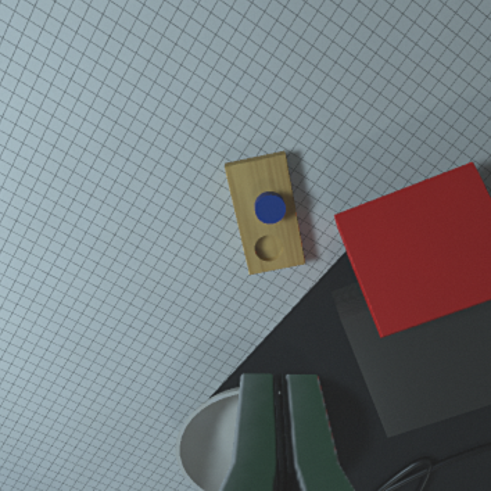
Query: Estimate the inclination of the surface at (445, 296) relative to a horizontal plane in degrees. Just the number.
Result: 39
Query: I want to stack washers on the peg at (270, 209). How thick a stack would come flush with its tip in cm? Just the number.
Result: 0.7
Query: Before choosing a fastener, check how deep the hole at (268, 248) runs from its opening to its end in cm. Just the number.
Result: 0.5
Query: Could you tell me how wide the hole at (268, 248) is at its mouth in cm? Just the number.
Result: 1.9
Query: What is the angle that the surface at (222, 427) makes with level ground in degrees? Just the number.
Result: 0
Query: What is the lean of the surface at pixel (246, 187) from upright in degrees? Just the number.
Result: 90
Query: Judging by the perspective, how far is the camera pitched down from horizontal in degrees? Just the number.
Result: 65
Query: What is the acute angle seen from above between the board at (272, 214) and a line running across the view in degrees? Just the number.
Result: 78
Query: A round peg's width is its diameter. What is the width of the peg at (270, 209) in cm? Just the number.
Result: 1.9
